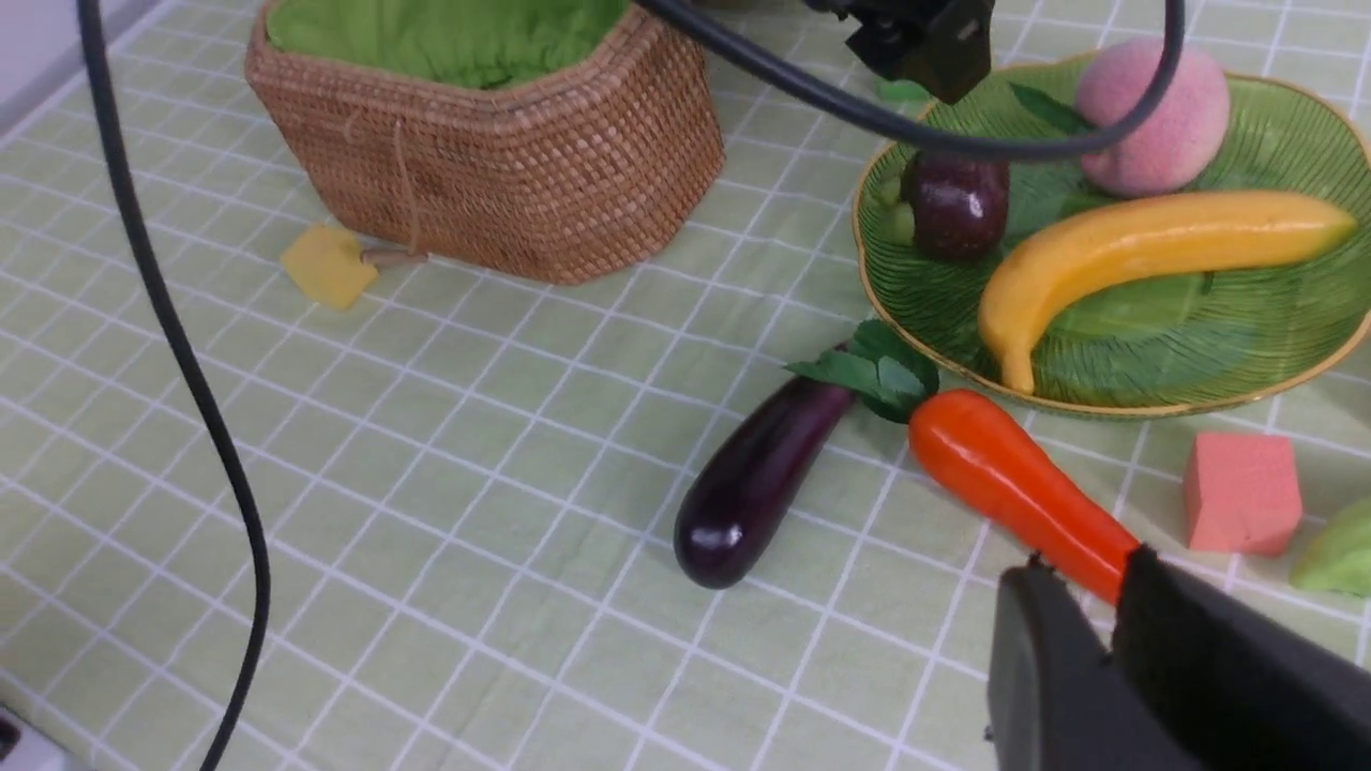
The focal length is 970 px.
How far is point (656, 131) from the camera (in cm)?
53.8
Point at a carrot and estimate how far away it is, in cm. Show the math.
Location: (1007, 483)
Opposite edges: (1001, 526), (1051, 459)
Size in pixels = √((1051 - 1001)² + (526 - 459)²) = 84 px
Actual size ≈ 3.6 cm
Distance = focal length · actual size / size in pixels = 970 · 3.6 / 84 = 41.6 cm
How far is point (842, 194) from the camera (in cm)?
58.7
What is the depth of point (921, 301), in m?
0.508
